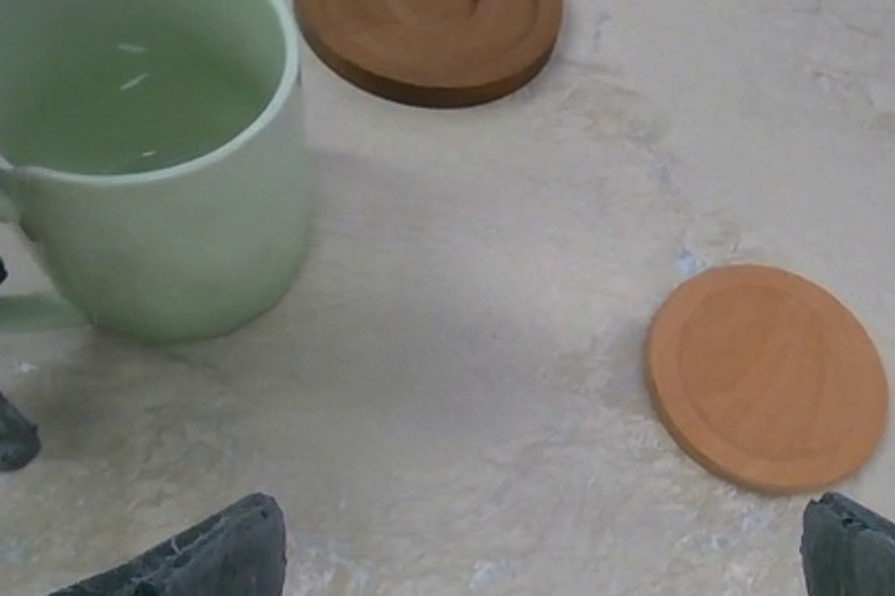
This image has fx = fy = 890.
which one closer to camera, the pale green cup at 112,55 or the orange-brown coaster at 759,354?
The pale green cup.

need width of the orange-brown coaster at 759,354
Looks like 89 mm.

